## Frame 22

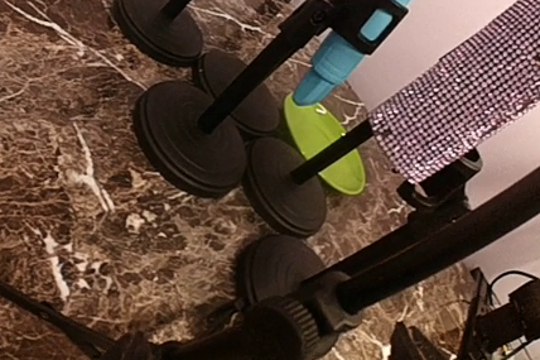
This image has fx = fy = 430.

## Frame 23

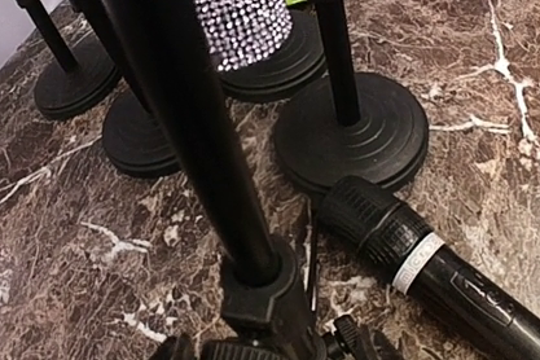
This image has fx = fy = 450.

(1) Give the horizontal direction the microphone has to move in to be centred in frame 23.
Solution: left
